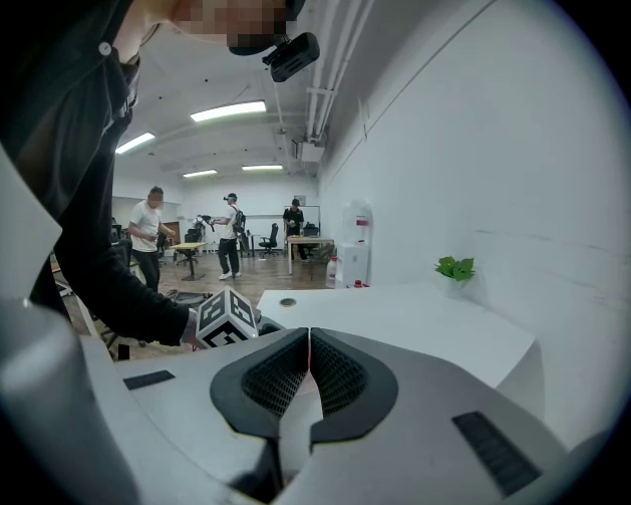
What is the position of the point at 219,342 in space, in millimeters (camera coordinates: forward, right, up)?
(151, -119, -111)

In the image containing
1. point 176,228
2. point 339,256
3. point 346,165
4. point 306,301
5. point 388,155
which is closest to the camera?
point 306,301

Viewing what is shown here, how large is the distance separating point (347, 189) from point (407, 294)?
2047 millimetres

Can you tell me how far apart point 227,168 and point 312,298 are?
5566 millimetres

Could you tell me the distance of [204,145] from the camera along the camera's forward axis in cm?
296.0

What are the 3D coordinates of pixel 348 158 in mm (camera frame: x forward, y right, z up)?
(2141, 525, 1497)

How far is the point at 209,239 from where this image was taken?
4.464 metres

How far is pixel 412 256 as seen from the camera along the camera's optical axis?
0.945m

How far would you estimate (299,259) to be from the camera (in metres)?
4.522

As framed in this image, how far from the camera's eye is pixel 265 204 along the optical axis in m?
4.861

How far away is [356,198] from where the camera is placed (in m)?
1.950

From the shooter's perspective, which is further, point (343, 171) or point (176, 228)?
point (176, 228)

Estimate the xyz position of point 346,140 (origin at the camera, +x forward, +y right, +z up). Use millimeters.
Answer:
(2153, 518, 1875)

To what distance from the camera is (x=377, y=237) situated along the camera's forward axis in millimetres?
1444

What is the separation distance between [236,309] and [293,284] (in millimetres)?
2621

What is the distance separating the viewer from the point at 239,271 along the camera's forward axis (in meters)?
3.085

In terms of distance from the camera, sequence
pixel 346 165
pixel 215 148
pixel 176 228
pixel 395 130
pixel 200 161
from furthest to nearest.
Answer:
1. pixel 176 228
2. pixel 200 161
3. pixel 215 148
4. pixel 346 165
5. pixel 395 130

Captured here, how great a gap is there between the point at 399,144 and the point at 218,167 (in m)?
5.328

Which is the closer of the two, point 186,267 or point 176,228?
point 186,267

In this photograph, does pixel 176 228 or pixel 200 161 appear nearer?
pixel 200 161

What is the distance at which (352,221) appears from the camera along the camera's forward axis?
1.604 metres

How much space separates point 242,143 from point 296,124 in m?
1.596

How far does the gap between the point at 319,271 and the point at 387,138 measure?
2.852 m
